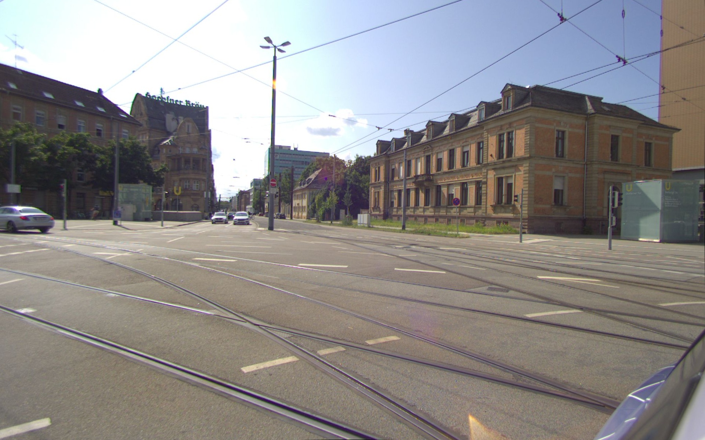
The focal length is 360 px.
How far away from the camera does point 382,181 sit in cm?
6067

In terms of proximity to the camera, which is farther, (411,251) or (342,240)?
(342,240)

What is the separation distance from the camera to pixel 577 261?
12499 mm

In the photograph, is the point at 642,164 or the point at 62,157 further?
the point at 62,157

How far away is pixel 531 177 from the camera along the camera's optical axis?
31.8m

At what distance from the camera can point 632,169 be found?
35149 millimetres

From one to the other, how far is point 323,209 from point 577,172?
157ft

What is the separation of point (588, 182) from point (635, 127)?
7.39 metres

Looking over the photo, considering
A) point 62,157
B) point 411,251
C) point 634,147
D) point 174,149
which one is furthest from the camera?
point 174,149

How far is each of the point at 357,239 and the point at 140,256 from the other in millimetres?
11711

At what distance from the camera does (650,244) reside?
73.2ft

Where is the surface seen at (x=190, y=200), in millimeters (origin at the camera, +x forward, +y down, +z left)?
(71952, -2919, 31149)

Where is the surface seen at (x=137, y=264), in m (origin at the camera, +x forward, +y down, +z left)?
(9.66, 1.24, 5.58)

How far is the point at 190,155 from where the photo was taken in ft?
234

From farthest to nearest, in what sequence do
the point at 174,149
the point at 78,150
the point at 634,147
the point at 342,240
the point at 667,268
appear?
the point at 174,149, the point at 78,150, the point at 634,147, the point at 342,240, the point at 667,268

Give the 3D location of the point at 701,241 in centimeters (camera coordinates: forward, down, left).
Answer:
(2510, 166, -2435)

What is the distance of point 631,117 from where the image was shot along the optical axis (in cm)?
3437

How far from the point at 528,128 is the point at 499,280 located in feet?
92.4

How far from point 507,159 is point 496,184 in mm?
2661

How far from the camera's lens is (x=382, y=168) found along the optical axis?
2388 inches

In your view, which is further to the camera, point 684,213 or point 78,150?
point 78,150

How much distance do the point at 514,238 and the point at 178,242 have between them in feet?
70.9

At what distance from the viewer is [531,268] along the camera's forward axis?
10392 mm
